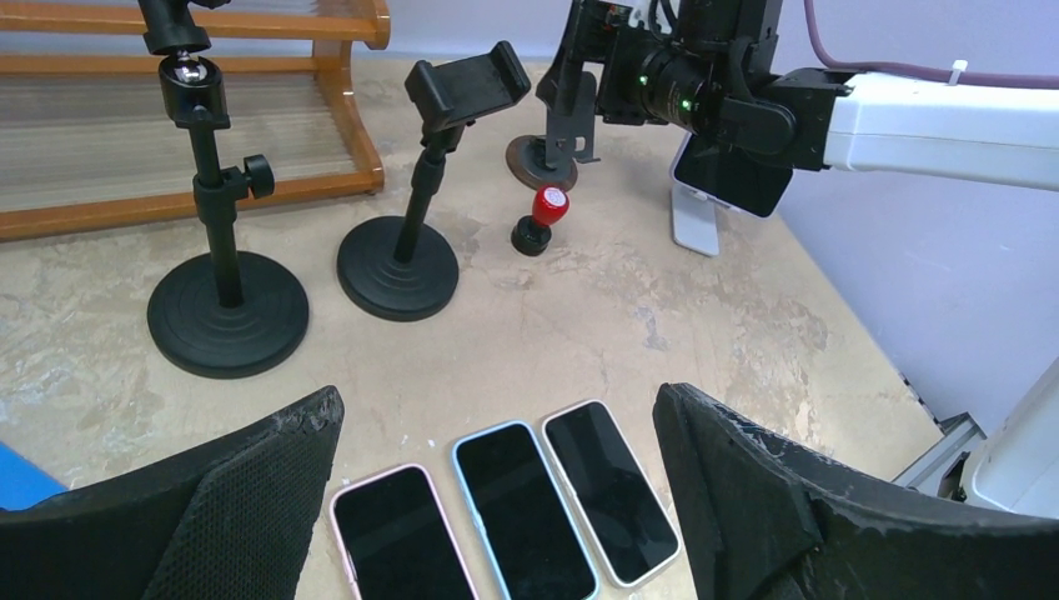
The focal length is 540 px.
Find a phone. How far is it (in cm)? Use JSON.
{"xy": [523, 521], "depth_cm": 41.9}
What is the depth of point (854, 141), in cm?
35.5
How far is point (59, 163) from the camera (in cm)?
43.9
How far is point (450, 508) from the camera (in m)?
0.411
